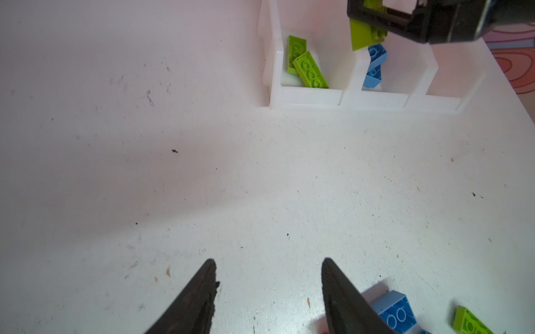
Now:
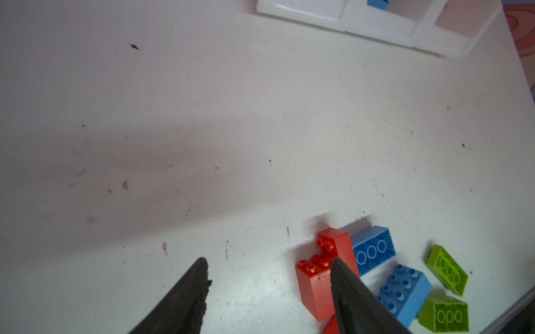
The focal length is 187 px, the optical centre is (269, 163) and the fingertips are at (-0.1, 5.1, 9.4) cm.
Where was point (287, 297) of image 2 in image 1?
out of view
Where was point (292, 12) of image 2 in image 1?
[299, 106]
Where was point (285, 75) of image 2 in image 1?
[296, 153]
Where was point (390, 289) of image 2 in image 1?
out of view
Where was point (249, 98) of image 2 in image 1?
[267, 179]
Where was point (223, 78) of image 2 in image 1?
[244, 165]
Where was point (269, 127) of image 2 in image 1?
[284, 203]
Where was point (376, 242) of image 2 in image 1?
[395, 311]
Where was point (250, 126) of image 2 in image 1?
[268, 205]
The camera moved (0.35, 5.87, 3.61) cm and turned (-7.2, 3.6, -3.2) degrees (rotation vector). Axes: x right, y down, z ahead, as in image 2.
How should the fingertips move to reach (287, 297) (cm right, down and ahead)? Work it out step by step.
Match in image 1: out of view, so can't triangulate
Depth ~ 20.0 cm
Right of the camera ~ 1.9 cm
Down from the camera ~ 13.4 cm
From the fingertips = (right, down, depth) - fingertips = (1.9, 13.4, 20.0) - (-0.1, 5.1, 9.4) = (2.0, 8.3, 10.6) cm
Between the fingers? no
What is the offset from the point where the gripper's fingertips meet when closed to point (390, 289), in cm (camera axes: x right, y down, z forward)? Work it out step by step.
Match in image 1: out of view, so can't triangulate
Depth ~ 22.5 cm
Right of the camera ~ 14.5 cm
Down from the camera ~ 14.2 cm
From the fingertips = (right, down, depth) - fingertips = (14.5, 14.2, 22.5) - (-0.1, 5.1, 9.4) = (14.6, 9.1, 13.1) cm
Between the fingers? no
